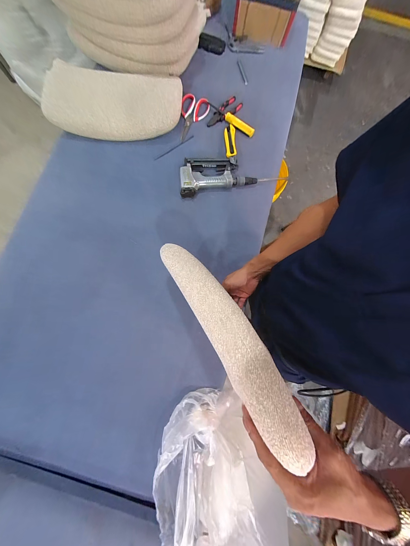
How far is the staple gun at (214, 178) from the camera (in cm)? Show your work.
Opposite edges: (179, 182), (257, 179)
True size ~ 25.6 cm
Size in the image = sqrt((257 - 179)**2 + (182 - 179)**2) = 78 px
Focal length ~ 190 px
Distance from the camera = focal length * true size / size in the image = 190 * 25.6 / 78 = 62.4 cm
